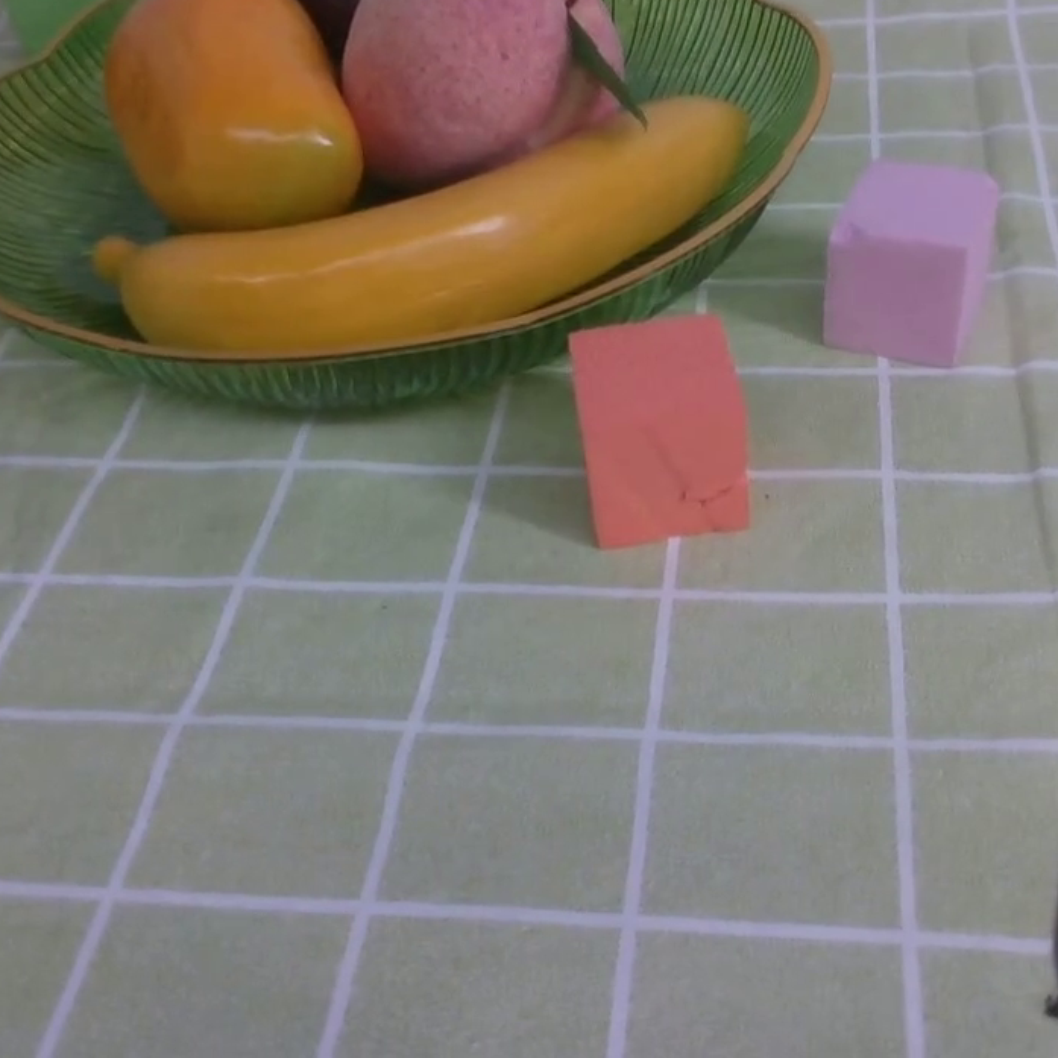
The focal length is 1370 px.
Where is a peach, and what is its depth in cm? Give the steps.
Position in the image: (469, 88)
Endpoints: (340, 77), (592, 77)
Apparent span = 592 - 340 = 252 px
Real span: about 6.8 cm
Distance = focal length * real span / apparent span = 1370 * 6.8 / 252 = 37.0 cm
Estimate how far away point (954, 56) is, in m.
0.47
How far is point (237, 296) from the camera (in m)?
0.34
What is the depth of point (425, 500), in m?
0.33
